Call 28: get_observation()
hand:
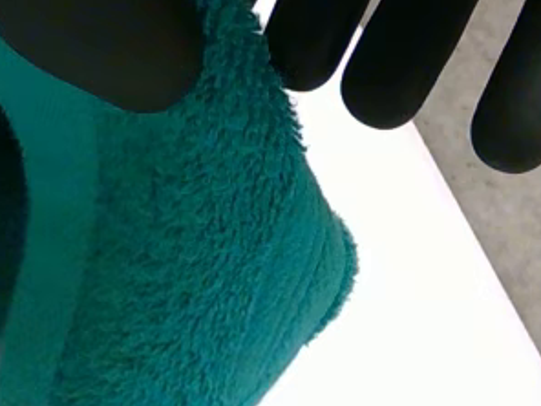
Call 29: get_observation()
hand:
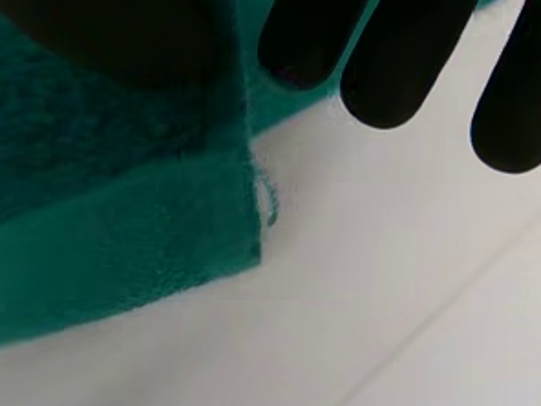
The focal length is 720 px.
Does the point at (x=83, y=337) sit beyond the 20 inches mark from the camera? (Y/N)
N

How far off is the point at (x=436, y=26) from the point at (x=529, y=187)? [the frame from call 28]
The actual distance between the point at (x=529, y=187) and the point at (x=436, y=26) is close to 19.5 inches.

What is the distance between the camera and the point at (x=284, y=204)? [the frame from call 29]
The point at (x=284, y=204) lies at roughly 9.9 inches from the camera.

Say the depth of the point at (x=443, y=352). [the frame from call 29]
From the lens, the point at (x=443, y=352) is about 11.7 inches away.

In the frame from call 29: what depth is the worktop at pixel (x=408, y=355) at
The camera depth at the worktop at pixel (x=408, y=355) is 11.2 inches.

